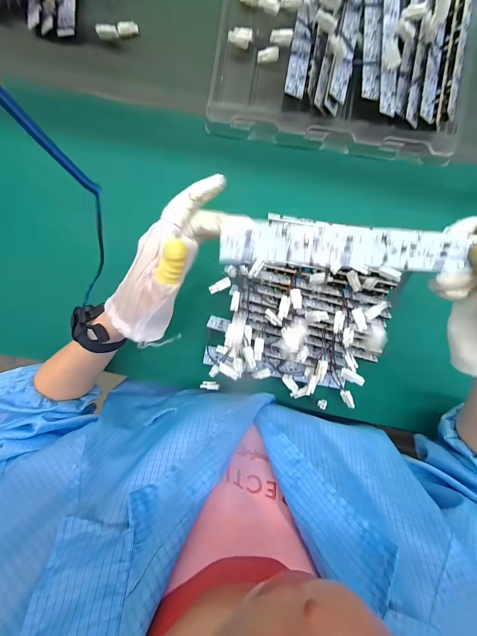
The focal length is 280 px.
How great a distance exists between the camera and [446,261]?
0.18 meters

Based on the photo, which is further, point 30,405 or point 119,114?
point 119,114

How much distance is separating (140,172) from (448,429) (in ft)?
1.75

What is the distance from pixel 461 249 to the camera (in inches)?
7.11

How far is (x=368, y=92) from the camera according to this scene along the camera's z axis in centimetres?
33.6

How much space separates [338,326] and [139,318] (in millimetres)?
206

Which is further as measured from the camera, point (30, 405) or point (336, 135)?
point (336, 135)

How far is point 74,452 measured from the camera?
0.26 m

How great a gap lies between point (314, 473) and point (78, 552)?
0.596ft

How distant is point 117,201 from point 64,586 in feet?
1.34

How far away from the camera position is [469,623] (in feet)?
0.63

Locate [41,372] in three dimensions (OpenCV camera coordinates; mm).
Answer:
(-232, 64, 327)

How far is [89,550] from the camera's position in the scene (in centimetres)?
18.3

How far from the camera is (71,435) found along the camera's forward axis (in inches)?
10.83

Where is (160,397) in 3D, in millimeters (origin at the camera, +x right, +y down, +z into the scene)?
(-111, 113, 392)

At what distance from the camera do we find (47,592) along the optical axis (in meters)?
0.17

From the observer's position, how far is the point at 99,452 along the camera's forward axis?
0.27 metres

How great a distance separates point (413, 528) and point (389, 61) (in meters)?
0.49

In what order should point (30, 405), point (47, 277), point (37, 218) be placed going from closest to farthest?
1. point (30, 405)
2. point (37, 218)
3. point (47, 277)

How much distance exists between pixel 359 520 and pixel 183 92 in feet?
1.83

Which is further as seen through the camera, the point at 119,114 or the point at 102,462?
the point at 119,114

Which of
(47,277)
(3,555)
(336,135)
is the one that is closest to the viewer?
(3,555)

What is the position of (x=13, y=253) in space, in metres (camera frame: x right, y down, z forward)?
(-0.443, -0.128, 0.546)
